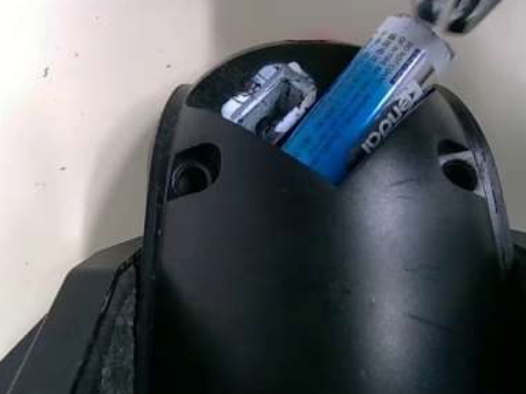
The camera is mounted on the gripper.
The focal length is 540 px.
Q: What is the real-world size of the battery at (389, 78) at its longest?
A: approximately 3.1 centimeters
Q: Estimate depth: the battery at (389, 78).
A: approximately 8.9 centimeters
